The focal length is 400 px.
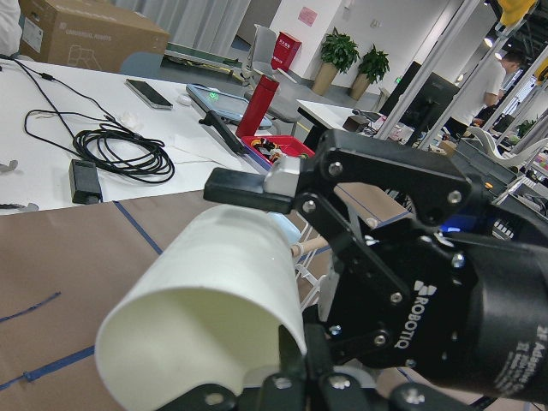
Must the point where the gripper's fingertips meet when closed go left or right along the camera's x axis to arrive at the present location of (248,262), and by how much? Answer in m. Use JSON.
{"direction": "left", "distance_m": 0.023}

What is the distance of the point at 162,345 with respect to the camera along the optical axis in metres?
0.18

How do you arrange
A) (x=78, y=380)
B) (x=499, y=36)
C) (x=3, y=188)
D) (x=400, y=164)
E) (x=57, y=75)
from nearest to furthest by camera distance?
(x=400, y=164), (x=78, y=380), (x=3, y=188), (x=57, y=75), (x=499, y=36)

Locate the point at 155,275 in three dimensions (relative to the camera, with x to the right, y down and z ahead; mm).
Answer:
(-45, 25, 148)

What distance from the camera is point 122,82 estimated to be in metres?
1.27

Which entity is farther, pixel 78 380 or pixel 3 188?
pixel 3 188

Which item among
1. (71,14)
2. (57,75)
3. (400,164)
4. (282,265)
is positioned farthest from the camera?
(71,14)

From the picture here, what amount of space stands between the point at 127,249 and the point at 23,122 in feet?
1.58

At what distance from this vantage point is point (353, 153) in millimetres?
153

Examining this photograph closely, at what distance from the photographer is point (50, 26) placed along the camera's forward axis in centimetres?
237.8

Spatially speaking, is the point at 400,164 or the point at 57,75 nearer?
the point at 400,164

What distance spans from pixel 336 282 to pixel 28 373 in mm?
371

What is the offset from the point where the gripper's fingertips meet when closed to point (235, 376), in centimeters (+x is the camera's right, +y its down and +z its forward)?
(-3.1, 2.2, 2.7)

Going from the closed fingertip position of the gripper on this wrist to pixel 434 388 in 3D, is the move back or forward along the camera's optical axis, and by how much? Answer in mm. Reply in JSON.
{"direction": "back", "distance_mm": 49}

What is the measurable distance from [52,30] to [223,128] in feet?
5.94

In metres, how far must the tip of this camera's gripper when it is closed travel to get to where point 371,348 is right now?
0.04

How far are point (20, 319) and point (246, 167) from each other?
2.710 ft

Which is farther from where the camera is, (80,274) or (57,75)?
(57,75)

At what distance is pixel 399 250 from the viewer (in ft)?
0.57

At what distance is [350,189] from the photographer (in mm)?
1239

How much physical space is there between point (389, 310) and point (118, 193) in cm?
74.4

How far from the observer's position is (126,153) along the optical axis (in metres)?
0.94

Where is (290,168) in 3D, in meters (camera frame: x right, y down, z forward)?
(0.006, -0.016, 0.165)

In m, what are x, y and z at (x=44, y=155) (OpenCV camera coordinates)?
(-0.468, -0.104, 0.800)

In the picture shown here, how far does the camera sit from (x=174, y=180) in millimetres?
956

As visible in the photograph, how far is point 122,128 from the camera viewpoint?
1004 millimetres

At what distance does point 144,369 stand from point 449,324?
135 mm
